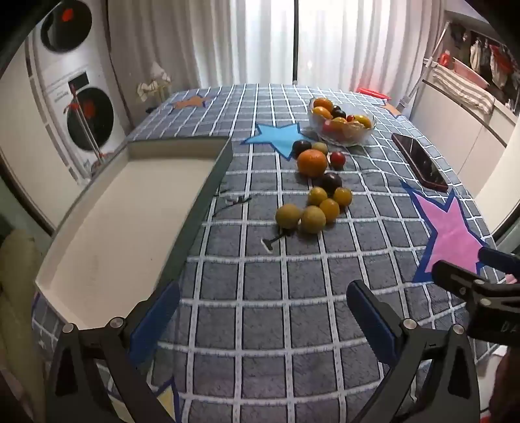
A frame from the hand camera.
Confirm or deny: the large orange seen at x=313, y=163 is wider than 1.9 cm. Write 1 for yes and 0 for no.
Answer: 1
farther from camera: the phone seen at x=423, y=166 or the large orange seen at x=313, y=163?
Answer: The phone.
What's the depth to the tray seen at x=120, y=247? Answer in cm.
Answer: 19.0 cm.
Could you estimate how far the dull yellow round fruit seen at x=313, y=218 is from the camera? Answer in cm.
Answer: 18.9 cm.
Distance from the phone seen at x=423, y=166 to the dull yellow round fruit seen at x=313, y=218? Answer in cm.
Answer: 28.1 cm.
